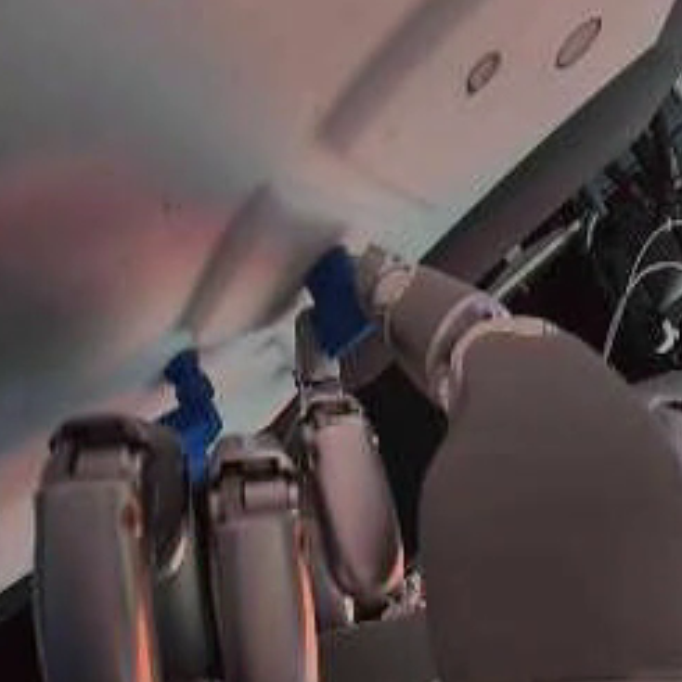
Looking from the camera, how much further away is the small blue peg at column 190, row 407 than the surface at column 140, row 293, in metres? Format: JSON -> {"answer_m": 0.040}
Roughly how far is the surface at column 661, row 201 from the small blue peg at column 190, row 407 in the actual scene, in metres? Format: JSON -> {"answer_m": 0.715}
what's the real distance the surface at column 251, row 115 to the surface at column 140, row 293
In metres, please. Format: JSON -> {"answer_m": 0.046}
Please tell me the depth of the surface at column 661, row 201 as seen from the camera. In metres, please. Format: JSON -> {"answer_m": 0.473}
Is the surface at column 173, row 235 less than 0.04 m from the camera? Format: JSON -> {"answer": false}
